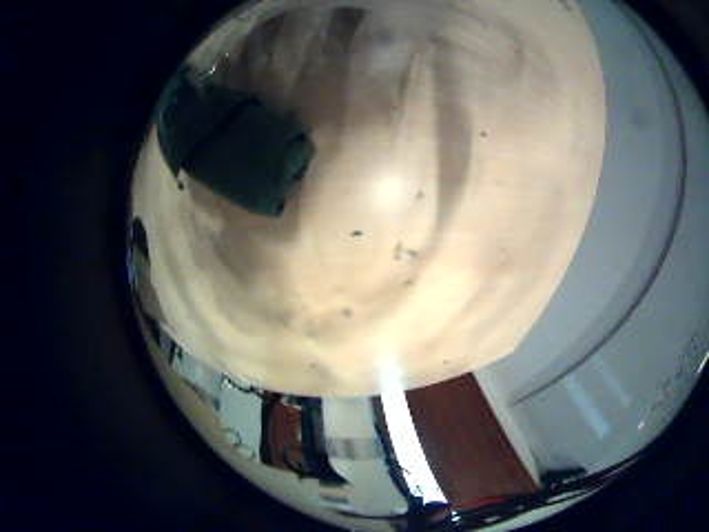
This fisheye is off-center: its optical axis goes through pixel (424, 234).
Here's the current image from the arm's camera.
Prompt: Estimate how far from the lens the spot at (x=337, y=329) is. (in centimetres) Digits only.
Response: 10.3

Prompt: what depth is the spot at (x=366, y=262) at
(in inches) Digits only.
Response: 3.4

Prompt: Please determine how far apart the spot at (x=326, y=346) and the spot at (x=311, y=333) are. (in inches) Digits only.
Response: 0.9

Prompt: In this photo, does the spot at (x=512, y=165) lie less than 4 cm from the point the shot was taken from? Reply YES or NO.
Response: NO

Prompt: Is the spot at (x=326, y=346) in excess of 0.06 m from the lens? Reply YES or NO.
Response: YES

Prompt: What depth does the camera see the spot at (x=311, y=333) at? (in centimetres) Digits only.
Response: 9.8

